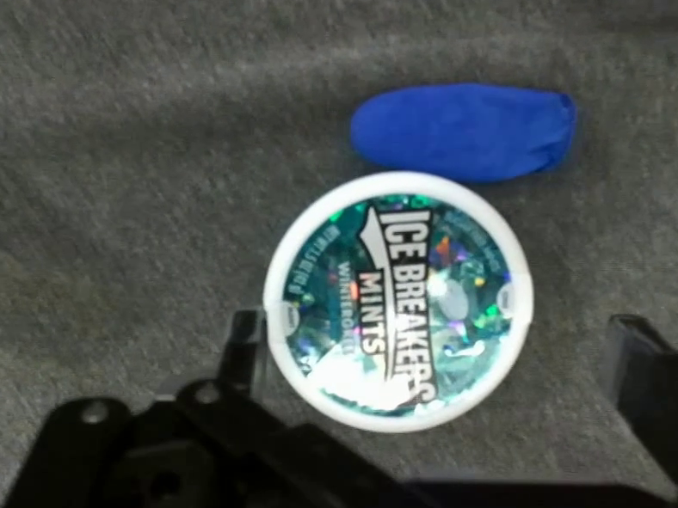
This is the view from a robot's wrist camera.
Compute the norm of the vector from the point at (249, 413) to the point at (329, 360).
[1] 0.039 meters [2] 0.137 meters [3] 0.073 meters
[3]
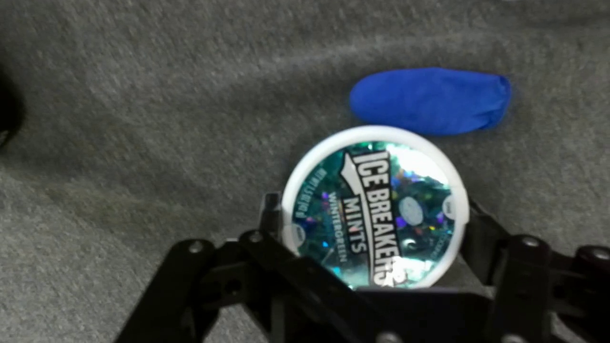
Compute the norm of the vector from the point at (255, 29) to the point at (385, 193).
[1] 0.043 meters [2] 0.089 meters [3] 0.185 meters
[2]
